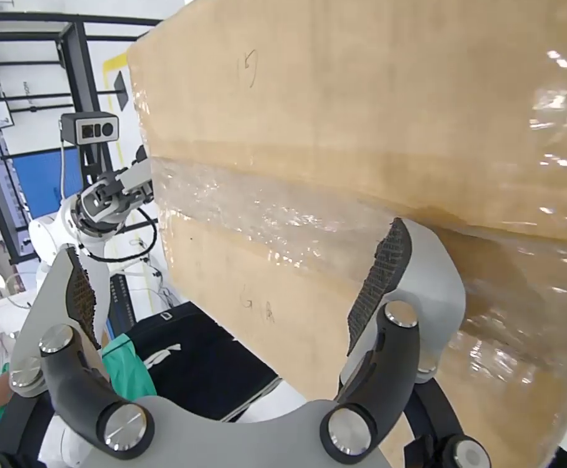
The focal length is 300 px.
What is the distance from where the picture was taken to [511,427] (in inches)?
4.20

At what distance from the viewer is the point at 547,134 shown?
0.08 meters

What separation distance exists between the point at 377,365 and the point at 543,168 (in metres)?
0.07

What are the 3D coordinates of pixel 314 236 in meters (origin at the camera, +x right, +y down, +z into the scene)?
(0.013, 0.002, 0.155)

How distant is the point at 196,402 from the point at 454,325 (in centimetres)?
79.6

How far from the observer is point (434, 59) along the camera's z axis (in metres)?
0.09

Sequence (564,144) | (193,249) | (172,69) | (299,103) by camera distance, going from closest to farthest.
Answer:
(564,144) < (299,103) < (172,69) < (193,249)

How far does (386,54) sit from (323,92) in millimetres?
29

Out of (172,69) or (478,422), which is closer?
(478,422)

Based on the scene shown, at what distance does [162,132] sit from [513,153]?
0.23m

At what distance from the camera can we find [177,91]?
7.80 inches

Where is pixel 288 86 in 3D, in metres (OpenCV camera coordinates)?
(0.001, -0.065, 0.132)

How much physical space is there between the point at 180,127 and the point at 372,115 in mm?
153

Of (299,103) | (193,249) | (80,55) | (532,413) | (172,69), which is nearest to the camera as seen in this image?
(532,413)

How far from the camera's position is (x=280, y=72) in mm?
132

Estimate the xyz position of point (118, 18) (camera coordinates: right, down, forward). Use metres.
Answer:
(-0.630, -0.817, 1.028)

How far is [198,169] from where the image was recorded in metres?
0.21

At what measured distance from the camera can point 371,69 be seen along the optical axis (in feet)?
0.34

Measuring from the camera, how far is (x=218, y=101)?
0.17 meters

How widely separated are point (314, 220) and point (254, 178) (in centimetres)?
4.8

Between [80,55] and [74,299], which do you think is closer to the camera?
[74,299]

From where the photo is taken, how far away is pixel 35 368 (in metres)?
0.07
